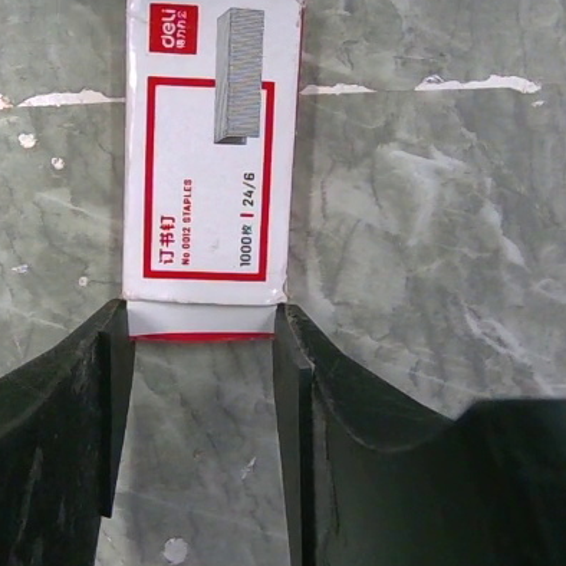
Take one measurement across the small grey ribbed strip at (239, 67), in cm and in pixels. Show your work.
True size ≈ 2.7 cm
Endpoints: (237, 143), (241, 10)
Size in the image = √((241 - 237)² + (143 - 10)²) = 133 px
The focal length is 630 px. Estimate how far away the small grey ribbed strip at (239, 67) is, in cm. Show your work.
Distance = focal length × true size / size in the image = 630 × 2.7 / 133 = 12.8 cm
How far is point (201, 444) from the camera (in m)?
0.160
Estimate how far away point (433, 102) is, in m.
0.150
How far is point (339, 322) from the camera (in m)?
0.157
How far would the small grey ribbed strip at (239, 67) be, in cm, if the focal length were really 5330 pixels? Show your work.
Distance = focal length × true size / size in the image = 5330 × 2.7 / 133 = 108.2 cm
